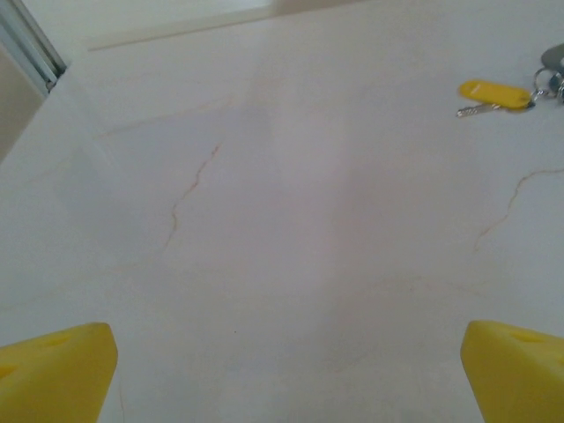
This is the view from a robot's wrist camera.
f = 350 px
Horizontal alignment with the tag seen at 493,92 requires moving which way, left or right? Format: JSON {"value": "right"}
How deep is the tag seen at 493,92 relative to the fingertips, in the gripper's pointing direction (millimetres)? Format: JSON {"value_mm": 202}
